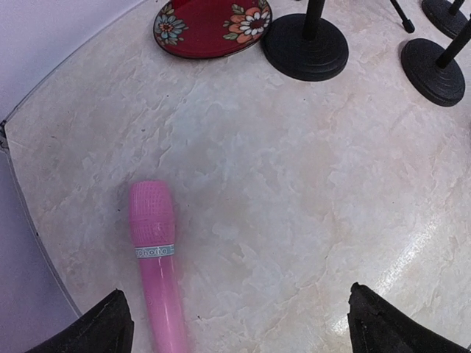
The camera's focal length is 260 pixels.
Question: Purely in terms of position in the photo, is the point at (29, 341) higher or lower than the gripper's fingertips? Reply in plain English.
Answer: In the photo, the point at (29, 341) appears lower than the gripper's fingertips.

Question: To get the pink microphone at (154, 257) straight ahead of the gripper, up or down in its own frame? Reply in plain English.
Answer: In gripper coordinates, the vertical direction toward the pink microphone at (154, 257) is down.

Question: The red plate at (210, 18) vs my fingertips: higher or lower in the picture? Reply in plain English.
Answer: In the picture, the red plate at (210, 18) appears higher than the fingertips.

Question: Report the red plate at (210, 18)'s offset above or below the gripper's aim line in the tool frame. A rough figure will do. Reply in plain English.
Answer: The gripper's vertical error to the red plate at (210, 18), expressed in its own frame, is 146 millimetres up.

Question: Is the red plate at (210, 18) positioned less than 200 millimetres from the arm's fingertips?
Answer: No

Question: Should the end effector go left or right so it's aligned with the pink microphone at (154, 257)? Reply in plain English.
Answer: The pink microphone at (154, 257) lies to the gripper's left.

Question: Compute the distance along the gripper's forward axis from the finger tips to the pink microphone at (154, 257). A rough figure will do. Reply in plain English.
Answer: Projected onto the approach axis, the distance from the fingertips to the pink microphone at (154, 257) comes to 102 millimetres.

